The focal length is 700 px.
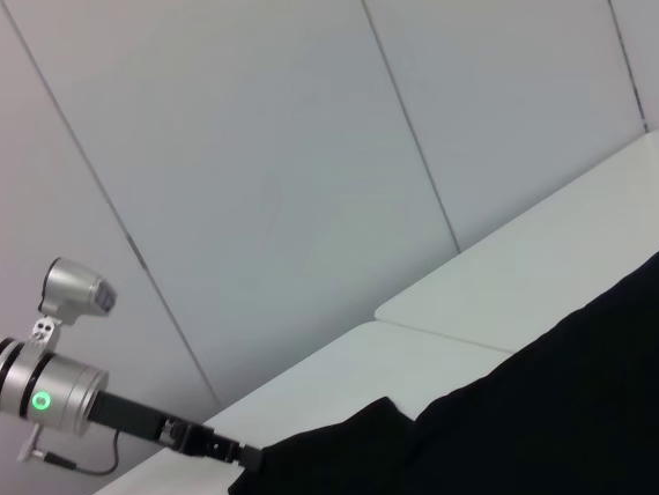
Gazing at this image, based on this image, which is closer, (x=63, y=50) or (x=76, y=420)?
(x=76, y=420)

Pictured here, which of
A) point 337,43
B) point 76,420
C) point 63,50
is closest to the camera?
point 76,420

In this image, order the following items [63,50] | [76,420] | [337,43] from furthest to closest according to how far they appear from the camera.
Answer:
[337,43] → [63,50] → [76,420]

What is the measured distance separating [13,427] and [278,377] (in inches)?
11.56

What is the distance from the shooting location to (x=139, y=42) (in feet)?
2.60

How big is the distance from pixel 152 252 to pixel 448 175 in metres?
0.41

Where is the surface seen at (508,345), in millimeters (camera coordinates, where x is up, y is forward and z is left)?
(-94, 671, -172)

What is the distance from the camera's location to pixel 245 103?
84.8 cm

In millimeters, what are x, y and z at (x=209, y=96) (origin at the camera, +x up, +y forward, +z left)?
(177, 830, 140)

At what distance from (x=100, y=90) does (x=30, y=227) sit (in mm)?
167

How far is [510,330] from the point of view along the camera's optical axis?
0.70 m

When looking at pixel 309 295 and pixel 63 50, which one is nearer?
pixel 63 50

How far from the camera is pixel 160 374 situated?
0.85 m

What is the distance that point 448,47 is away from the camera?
0.95 meters

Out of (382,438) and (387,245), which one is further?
(387,245)

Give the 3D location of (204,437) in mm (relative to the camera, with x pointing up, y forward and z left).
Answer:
(-161, 594, 106)

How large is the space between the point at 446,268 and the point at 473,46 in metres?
0.30

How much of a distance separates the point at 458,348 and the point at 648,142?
562 millimetres

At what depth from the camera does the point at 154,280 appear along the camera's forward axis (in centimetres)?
83.2

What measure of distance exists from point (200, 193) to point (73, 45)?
0.682 ft

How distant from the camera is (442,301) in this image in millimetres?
840

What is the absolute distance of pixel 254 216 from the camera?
2.852 ft

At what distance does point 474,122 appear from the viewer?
3.210 ft
